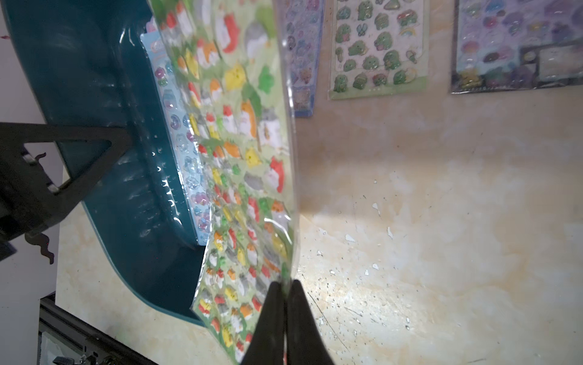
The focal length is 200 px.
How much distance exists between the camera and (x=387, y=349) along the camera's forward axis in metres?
0.209

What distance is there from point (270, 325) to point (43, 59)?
210 mm

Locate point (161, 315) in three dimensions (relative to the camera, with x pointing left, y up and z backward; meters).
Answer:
(0.206, -0.214, -0.340)

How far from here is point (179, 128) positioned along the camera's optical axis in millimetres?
184

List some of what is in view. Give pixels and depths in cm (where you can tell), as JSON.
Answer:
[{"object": "green sheet", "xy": [246, 142]}, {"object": "storage box", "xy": [94, 79], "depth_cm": 16.0}]

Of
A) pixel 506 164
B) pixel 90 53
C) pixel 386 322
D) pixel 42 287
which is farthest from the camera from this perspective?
pixel 42 287

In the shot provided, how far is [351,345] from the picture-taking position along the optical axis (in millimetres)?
223

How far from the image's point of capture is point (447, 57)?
0.197m

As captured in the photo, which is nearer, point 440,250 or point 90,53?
point 90,53

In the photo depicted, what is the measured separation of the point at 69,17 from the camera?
5.65 inches

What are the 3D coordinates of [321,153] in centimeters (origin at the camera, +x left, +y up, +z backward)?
(-4.2, 2.7, -24.3)

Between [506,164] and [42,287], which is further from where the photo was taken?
[42,287]

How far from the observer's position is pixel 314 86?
0.249 m

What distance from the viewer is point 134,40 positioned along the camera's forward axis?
0.166 m

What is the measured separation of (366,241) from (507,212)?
4.74 inches

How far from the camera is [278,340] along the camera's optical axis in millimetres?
64

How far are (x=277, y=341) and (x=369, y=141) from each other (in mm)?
203

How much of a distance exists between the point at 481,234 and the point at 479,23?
0.593 ft
